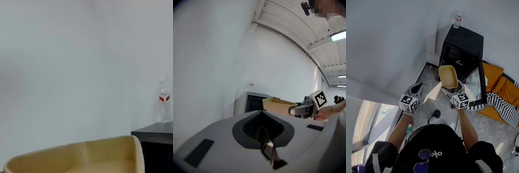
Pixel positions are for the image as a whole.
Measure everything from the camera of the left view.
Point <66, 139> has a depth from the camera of 59.9 centimetres.
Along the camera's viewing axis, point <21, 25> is 64.1 centimetres out.
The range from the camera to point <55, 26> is 78.4 centimetres.
